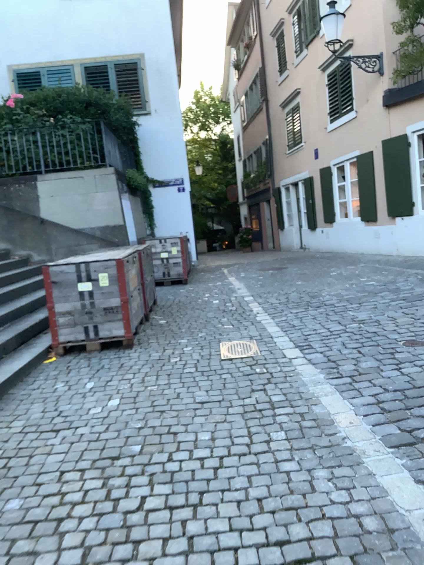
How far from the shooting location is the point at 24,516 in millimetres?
2188

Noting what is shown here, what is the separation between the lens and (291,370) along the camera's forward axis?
12.4ft

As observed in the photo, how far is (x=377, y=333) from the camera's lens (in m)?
4.38

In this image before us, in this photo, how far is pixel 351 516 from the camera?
1.97 metres

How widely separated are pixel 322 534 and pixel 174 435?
1.18m

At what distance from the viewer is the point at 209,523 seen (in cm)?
202

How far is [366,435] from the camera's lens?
2.62m

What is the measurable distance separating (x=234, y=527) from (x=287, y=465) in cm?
53

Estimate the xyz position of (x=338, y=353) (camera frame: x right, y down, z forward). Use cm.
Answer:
(108, 65, 402)

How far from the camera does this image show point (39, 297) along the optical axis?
492 centimetres

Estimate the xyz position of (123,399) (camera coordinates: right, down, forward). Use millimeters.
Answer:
(-641, 904, 3479)

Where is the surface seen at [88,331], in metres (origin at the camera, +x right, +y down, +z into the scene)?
(-1.25, 0.56, 4.83)

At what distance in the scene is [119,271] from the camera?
4848 millimetres

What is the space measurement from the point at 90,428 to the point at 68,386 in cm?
91

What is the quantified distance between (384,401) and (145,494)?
1.58m

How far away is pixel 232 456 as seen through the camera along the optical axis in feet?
8.36

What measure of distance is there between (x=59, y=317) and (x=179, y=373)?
1588 mm

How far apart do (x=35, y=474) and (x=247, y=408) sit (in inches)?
52.8
